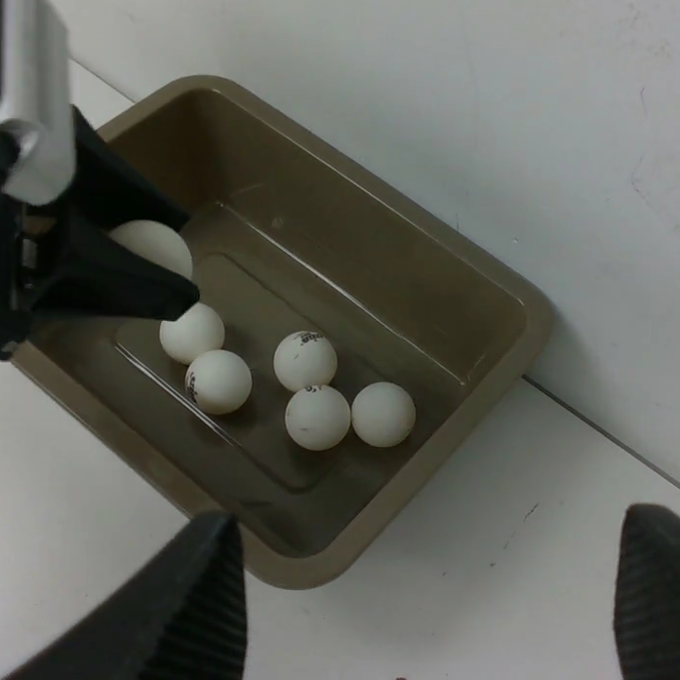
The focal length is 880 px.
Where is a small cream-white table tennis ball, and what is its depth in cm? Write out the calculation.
Location: (318, 410)
Edge pixels: (285, 418), (350, 418)
Apparent size = 350 - 285 = 65 px
Physical size ≈ 3.9 cm
Depth = focal length · physical size / apparent size = 880 · 3.9 / 65 = 52.8 cm
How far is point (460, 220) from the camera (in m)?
0.54
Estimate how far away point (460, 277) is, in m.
0.54
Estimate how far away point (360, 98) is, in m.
0.53
